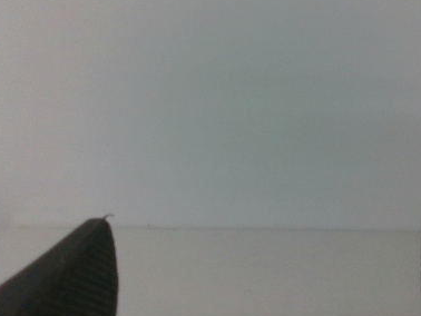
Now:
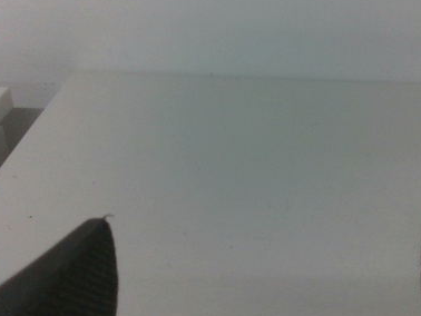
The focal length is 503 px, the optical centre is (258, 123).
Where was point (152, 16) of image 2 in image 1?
[89, 175]
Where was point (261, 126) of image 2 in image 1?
[194, 295]
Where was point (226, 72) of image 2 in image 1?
[163, 223]
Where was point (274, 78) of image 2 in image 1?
[210, 227]
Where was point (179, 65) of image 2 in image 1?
[116, 218]
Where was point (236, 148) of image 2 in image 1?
out of view
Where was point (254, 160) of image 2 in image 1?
out of view
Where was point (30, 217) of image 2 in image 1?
out of view
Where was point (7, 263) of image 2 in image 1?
out of view
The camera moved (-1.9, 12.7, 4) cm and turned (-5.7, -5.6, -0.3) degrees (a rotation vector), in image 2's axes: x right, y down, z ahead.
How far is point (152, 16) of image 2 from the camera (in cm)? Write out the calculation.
Same point in image 1: (89, 175)
Lens distortion: small
Without the rotation = (89, 175) rotated by (5.7, 5.6, 0.3) degrees = (143, 123)
Disparity in y = 123 - 16 = 107 px
Pixels from centre = 123 - 123 = 0 px
Depth = (focal length * move down - pixels from centre * move ahead) / disparity = (503 * 12.7 - 0 * 4) / 107 = (6388.1 - 0) / 107 = 6388.1 / 107 = 59.7 cm
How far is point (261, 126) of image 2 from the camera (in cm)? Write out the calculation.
Same point in image 1: (194, 295)
Lens distortion: small
Without the rotation = (194, 295) rotated by (5.7, 5.6, 0.3) degrees = (244, 239)
Disparity in y = 239 - 126 = 113 px
Pixels from centre = 239 - 123 = 116 px
Depth = (focal length * move down - pixels from centre * move ahead) / disparity = (503 * 12.7 - 116 * 4) / 113 = (6388.1 - 464) / 113 = 5924.1 / 113 = 52.4 cm
